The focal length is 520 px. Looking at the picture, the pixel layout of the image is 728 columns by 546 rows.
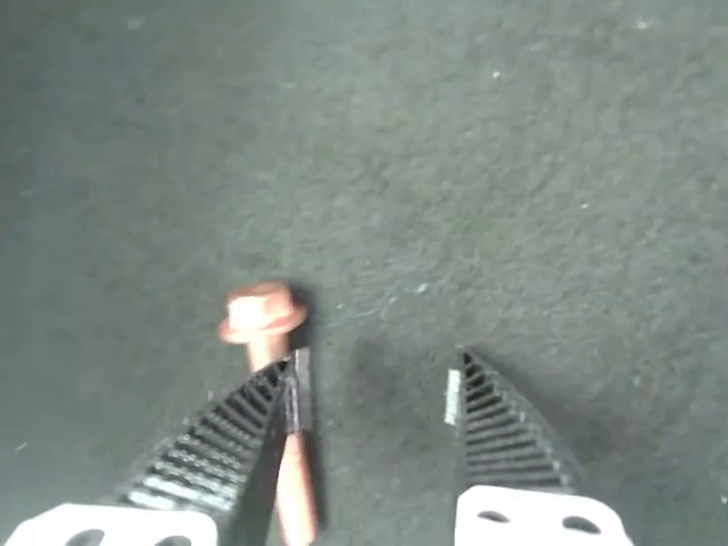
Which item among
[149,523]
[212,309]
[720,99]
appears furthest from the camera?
[212,309]

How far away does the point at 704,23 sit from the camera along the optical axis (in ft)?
0.314

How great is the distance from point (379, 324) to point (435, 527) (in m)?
0.064

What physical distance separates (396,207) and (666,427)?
8.3cm

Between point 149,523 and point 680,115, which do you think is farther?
point 680,115

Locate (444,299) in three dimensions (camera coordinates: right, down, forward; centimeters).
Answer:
(2.2, 0.8, 12.5)

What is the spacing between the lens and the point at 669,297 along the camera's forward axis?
11.3cm

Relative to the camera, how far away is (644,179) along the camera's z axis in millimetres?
107

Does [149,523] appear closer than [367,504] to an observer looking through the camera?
Yes

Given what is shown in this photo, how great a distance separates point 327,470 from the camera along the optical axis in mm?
149

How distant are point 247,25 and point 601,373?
11.3 centimetres

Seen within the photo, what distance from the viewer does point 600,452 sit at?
0.421ft

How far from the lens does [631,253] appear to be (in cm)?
11.2

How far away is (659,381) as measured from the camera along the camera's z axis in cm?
12.0

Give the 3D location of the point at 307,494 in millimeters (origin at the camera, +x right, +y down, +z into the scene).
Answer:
(-13, 67, 150)

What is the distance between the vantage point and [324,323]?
13.4 cm

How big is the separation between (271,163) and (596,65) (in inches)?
2.84

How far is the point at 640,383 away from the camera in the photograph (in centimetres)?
12.1

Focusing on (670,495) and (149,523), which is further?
(670,495)

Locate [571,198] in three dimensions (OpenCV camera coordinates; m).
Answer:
(0.047, -0.014, 0.111)

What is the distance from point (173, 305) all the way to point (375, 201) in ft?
0.212

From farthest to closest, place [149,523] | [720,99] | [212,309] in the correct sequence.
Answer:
1. [212,309]
2. [720,99]
3. [149,523]

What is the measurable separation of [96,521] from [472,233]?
3.50 inches
